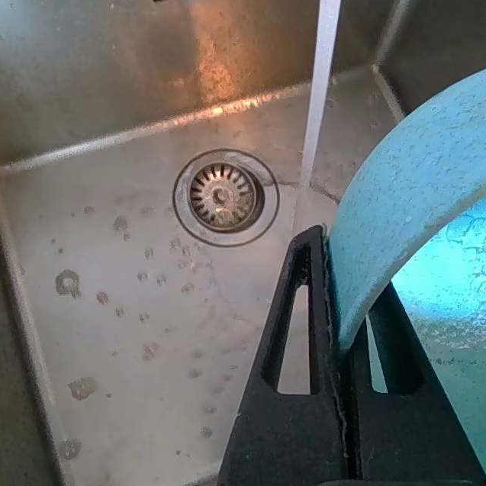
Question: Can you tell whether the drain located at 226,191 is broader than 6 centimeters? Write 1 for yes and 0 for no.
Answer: 1

